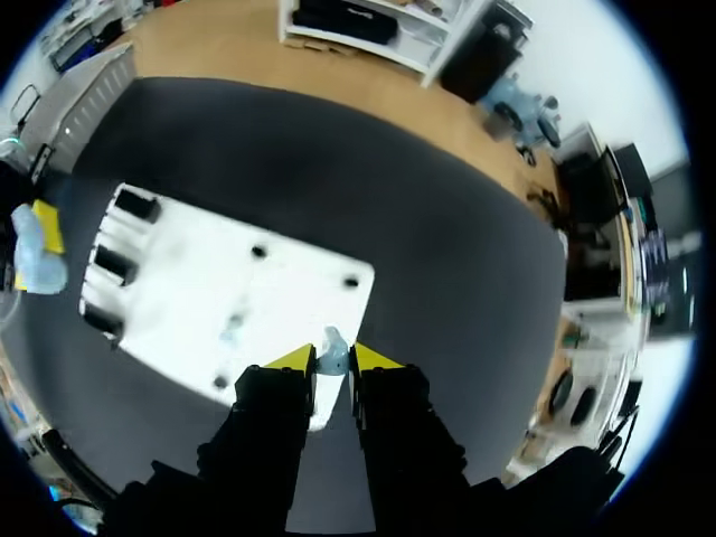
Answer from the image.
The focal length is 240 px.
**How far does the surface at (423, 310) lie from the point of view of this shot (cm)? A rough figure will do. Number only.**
22

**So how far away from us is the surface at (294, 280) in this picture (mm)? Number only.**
196

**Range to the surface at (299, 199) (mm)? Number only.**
214

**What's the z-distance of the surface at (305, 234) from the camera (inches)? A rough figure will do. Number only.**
8

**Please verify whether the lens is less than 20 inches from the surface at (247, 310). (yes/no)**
Yes.

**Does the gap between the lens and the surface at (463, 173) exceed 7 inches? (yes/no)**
Yes.

